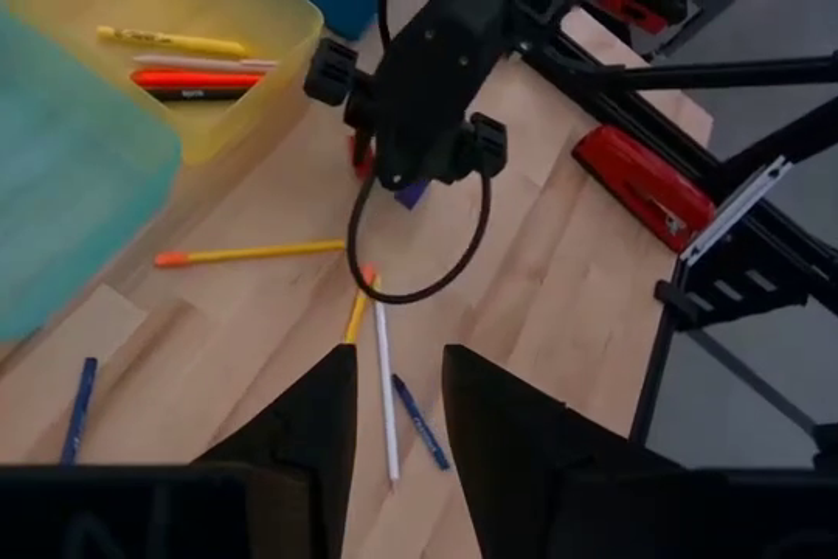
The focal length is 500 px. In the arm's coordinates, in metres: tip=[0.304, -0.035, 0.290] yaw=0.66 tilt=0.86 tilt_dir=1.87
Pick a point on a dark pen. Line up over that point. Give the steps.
Dark pen: at (427, 435)
Where the gripper would land: (217, 476)
Error right in the picture: about 0.167 m
Error up in the picture: about 0.035 m
Picture right, in the arm's axes = (cos(yaw), sin(yaw)) = (cos(0.66), sin(0.66)) = (0.790, 0.613)
Picture up, in the arm's axes = (-sin(yaw), cos(yaw)) = (-0.613, 0.790)
Move = error right * picture right + error up * picture up = 0.167 * (0.790, 0.613) + 0.035 * (-0.613, 0.790) = (0.110, 0.130) m
Goal = tip + move = (0.304, -0.035) + (0.110, 0.130) = (0.414, 0.095) m
Length of the move = sqrt(0.110^2 + 0.130^2) = 0.170 m
Already lined up (within 0.02 m)? 0.170 >= 0.02, so no
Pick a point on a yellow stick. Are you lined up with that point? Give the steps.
Yellow stick: at (168, 258)
Where the gripper would land: (217, 476)
Error right in the picture: about -0.058 m
Error up in the picture: about 0.157 m
Picture right, in the arm's axes = (cos(yaw), sin(yaw)) = (cos(0.66), sin(0.66)) = (0.790, 0.613)
Picture up, in the arm's axes = (-sin(yaw), cos(yaw)) = (-0.613, 0.790)
Move = error right * picture right + error up * picture up = -0.058 * (0.790, 0.613) + 0.157 * (-0.613, 0.790) = (-0.142, 0.088) m
Goal = tip + move = (0.304, -0.035) + (-0.142, 0.088) = (0.162, 0.053) m
Length of the move = sqrt((-0.142)^2 + 0.088^2) = 0.167 m
Lined up (within 0.02 m)? 0.167 >= 0.02, so no
